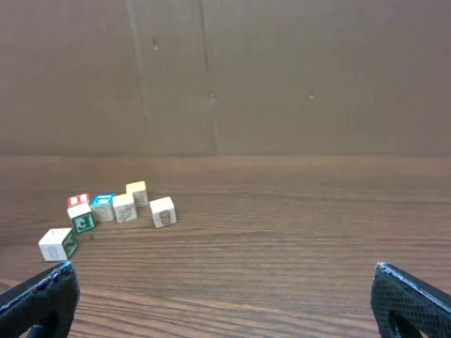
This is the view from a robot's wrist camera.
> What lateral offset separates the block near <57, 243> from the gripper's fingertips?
Centering the tool tip on the block near <57, 243> calls for a sideways translation of 0.208 metres to the left.
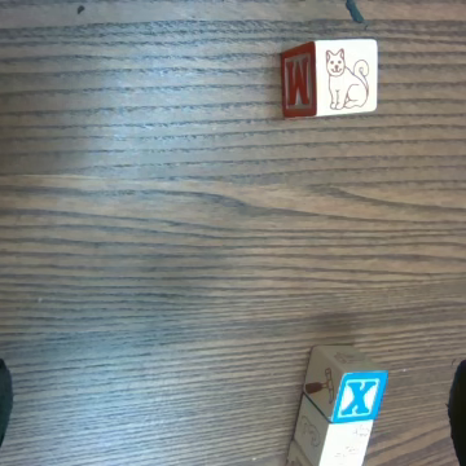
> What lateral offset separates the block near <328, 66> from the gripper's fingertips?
Centering the tool tip on the block near <328, 66> calls for a sideways translation of 0.042 metres to the right.
